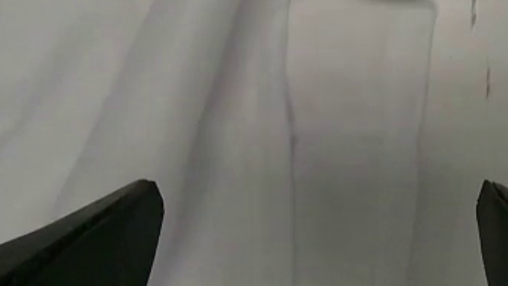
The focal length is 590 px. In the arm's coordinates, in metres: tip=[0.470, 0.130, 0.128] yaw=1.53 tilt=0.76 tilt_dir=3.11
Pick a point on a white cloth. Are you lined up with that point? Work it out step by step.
White cloth: at (68, 49)
Where the gripper would land, going straight down: (331, 134)
Gap right in the image ≈ -0.113 m
Gap up in the image ≈ 0.036 m
Image right, in the arm's axes = (cos(yaw), sin(yaw)) = (cos(1.53), sin(1.53)) = (0.041, 0.999)
Image up, in the arm's axes = (-sin(yaw), cos(yaw)) = (-0.999, 0.041)
Move = gap right × image right + gap up × image up = -0.113 × (0.041, 0.999) + 0.036 × (-0.999, 0.041) = (-0.041, -0.111) m
New position = tip + move = (0.470, 0.130) + (-0.041, -0.111) = (0.429, 0.019) m
Length of the move = √((-0.041)² + (-0.111)²) = 0.118 m
Lined up (within 0.02 m)? 0.118 ≥ 0.02, so no
